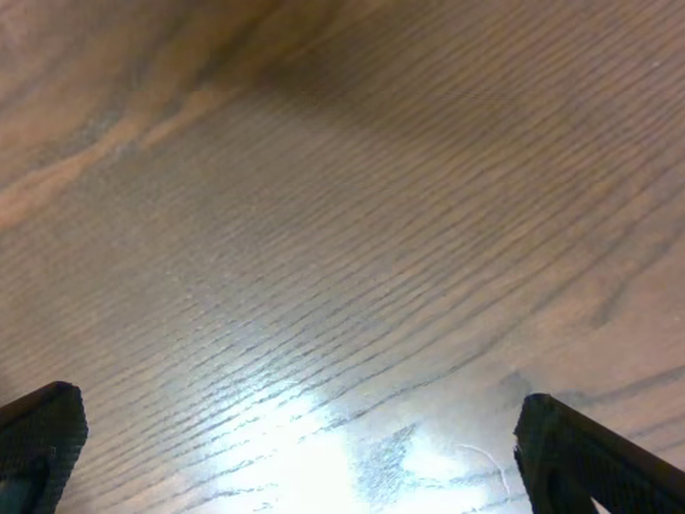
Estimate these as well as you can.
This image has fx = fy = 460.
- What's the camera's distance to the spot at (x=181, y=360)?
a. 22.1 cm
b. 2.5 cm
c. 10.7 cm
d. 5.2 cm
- a
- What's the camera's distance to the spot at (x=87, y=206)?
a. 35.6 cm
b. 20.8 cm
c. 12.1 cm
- b
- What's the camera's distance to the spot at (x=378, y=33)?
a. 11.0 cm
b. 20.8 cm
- b
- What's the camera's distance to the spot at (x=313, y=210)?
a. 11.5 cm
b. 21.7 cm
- b
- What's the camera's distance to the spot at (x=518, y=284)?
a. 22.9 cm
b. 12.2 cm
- a
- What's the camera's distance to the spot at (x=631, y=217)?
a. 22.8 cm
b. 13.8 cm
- a
